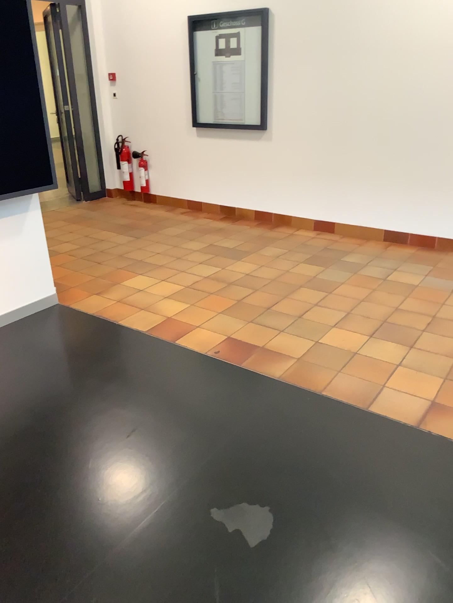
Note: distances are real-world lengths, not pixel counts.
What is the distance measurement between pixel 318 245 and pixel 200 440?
3.01 m

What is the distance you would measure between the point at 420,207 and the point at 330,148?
3.41 feet

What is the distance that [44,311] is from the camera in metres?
3.52

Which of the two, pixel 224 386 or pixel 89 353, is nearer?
pixel 224 386

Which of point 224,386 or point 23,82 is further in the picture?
point 23,82

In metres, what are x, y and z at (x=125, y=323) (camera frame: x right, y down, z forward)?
(-0.68, 0.19, 3.37)

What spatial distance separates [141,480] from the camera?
6.67ft

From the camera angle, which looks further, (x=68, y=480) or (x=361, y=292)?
(x=361, y=292)

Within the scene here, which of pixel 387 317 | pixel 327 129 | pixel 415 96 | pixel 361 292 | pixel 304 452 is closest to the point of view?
pixel 304 452

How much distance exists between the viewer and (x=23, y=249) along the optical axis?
132 inches

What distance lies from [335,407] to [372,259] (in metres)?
2.31

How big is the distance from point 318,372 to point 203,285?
4.76ft

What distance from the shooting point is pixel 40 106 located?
9.73 ft

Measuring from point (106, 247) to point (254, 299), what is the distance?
5.93ft

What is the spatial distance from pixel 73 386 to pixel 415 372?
1853mm

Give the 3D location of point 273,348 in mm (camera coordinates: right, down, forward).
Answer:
(291, 325, 3025)

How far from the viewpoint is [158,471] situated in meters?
2.08

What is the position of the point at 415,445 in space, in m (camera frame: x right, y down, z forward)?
(0.84, 0.66, 2.21)

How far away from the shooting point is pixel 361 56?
4504 mm

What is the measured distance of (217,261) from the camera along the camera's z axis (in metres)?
4.43

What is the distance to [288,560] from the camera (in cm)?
169

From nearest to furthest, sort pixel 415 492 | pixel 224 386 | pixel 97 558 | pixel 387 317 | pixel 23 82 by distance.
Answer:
pixel 97 558 < pixel 415 492 < pixel 224 386 < pixel 23 82 < pixel 387 317

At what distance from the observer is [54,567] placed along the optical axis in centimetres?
168
